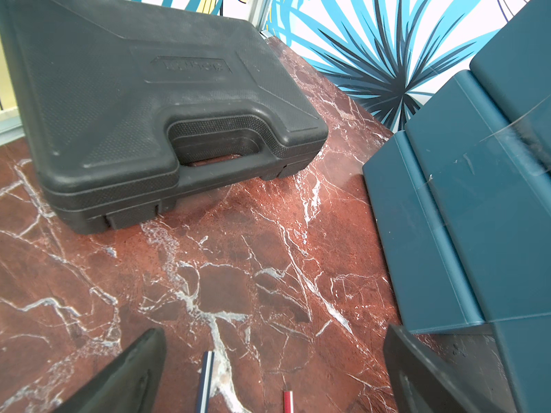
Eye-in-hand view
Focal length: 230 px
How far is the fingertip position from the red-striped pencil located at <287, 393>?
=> Approximately 4.1 in.
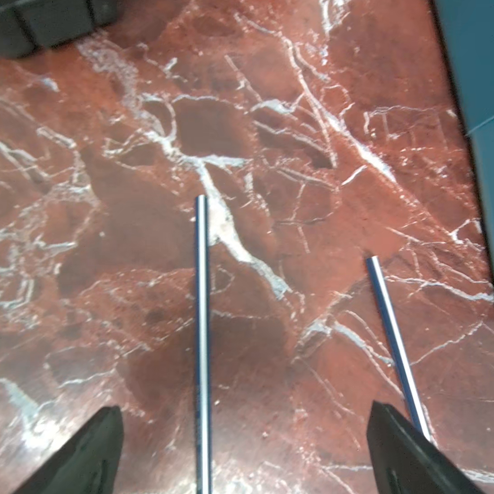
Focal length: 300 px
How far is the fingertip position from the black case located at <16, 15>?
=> Approximately 7.3 in.
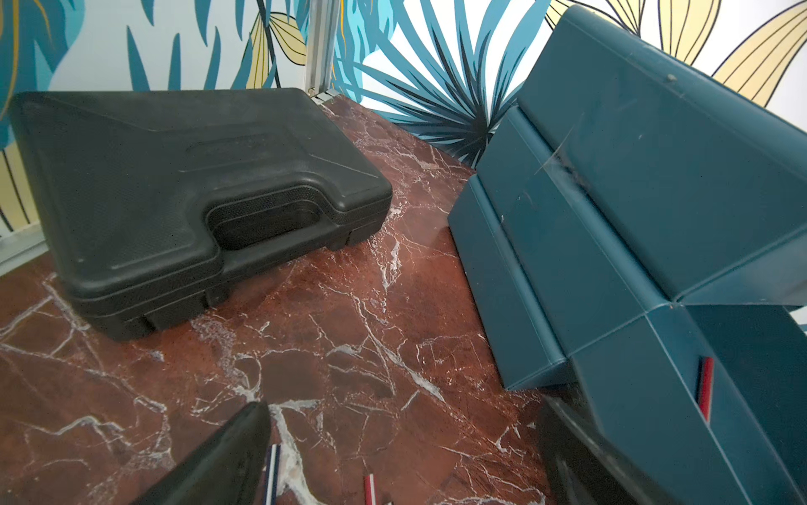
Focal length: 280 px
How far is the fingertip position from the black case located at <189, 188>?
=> Approximately 8.0 in.
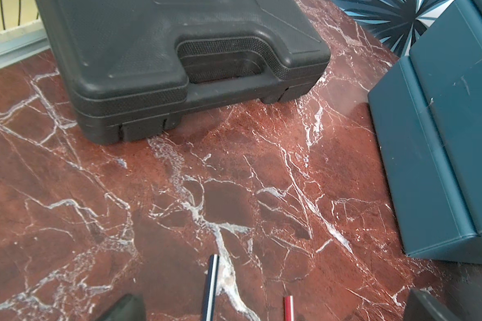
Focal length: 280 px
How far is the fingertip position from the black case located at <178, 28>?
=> Approximately 7.7 in.
